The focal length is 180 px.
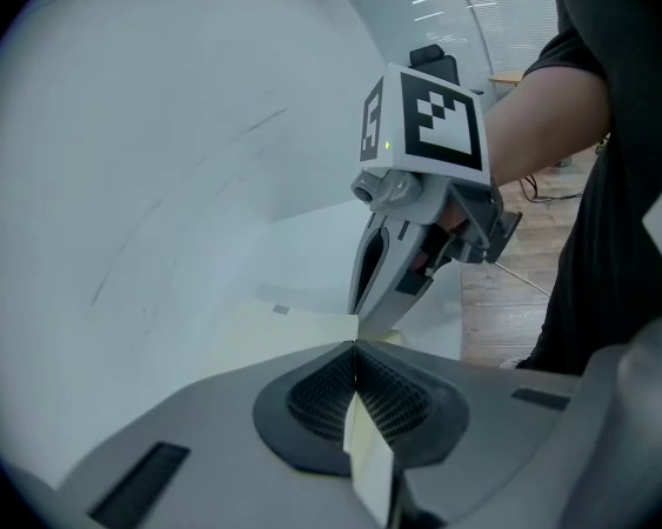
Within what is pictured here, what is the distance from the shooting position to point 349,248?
0.34 meters

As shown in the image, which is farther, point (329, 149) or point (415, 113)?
point (329, 149)

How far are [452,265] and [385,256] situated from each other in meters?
0.15

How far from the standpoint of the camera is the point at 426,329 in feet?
0.60

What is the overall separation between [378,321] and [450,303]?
11.9 cm

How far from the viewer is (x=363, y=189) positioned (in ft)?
0.44

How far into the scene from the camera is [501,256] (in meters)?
0.76

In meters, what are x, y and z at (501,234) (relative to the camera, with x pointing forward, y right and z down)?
(0.106, 0.138, -0.023)

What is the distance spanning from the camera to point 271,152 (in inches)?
26.00

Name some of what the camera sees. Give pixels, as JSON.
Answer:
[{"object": "folder", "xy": [266, 322]}]

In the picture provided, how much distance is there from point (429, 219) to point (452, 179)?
2.4 cm

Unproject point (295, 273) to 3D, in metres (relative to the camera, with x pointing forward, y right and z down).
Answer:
(0.387, -0.077, 0.019)

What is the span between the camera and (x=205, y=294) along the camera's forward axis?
492 mm

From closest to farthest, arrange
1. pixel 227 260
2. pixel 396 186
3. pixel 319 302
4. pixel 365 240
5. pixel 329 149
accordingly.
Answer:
1. pixel 396 186
2. pixel 365 240
3. pixel 319 302
4. pixel 227 260
5. pixel 329 149

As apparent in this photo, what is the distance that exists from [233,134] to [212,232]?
0.37m

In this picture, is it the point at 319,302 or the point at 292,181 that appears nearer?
the point at 319,302

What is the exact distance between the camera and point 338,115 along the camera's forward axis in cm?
104.0

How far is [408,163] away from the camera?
0.231 ft
